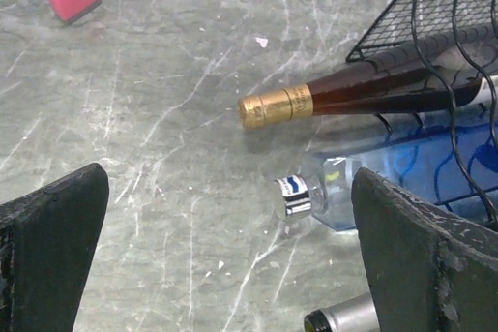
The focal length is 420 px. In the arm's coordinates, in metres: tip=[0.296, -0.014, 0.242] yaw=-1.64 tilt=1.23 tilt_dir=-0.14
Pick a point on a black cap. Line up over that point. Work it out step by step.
Black cap: at (316, 323)
Going straight down, the gripper lands at: (190, 230)
Gap right in the image: about 0.090 m
Gap up in the image: about -0.069 m
Image right, in the arm's axes = (cos(yaw), sin(yaw)) = (cos(-1.64), sin(-1.64)) = (-0.069, -0.998)
Image up, in the arm's axes = (-sin(yaw), cos(yaw)) = (0.998, -0.069)
Move = gap right * image right + gap up * image up = 0.090 * (-0.069, -0.998) + (-0.069) * (0.998, -0.069) = (-0.075, -0.085) m
New position = tip + move = (0.296, -0.014) + (-0.075, -0.085) = (0.221, -0.099) m
Length of the move = sqrt((-0.075)^2 + (-0.085)^2) = 0.113 m
Already lined up (within 0.02 m)? 0.113 >= 0.02, so no
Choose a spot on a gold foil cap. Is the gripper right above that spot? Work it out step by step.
Gold foil cap: at (281, 105)
Going straight down, the gripper lands at: (190, 230)
Gap right in the image: about 0.069 m
Gap up in the image: about 0.101 m
Image right, in the arm's axes = (cos(yaw), sin(yaw)) = (cos(-1.64), sin(-1.64)) = (-0.069, -0.998)
Image up, in the arm's axes = (-sin(yaw), cos(yaw)) = (0.998, -0.069)
Move = gap right * image right + gap up * image up = 0.069 * (-0.069, -0.998) + 0.101 * (0.998, -0.069) = (0.096, -0.076) m
New position = tip + move = (0.296, -0.014) + (0.096, -0.076) = (0.392, -0.090) m
Length of the move = sqrt(0.096^2 + (-0.076)^2) = 0.122 m
Lined up (within 0.02 m)? 0.122 >= 0.02, so no
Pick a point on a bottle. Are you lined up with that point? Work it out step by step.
Bottle: at (384, 84)
Going straight down, the gripper lands at: (190, 230)
Gap right in the image: about 0.161 m
Gap up in the image: about 0.124 m
Image right, in the arm's axes = (cos(yaw), sin(yaw)) = (cos(-1.64), sin(-1.64)) = (-0.069, -0.998)
Image up, in the arm's axes = (-sin(yaw), cos(yaw)) = (0.998, -0.069)
Move = gap right * image right + gap up * image up = 0.161 * (-0.069, -0.998) + 0.124 * (0.998, -0.069) = (0.113, -0.169) m
New position = tip + move = (0.296, -0.014) + (0.113, -0.169) = (0.409, -0.183) m
Length of the move = sqrt(0.113^2 + (-0.169)^2) = 0.203 m
Lined up (within 0.02 m)? 0.203 >= 0.02, so no
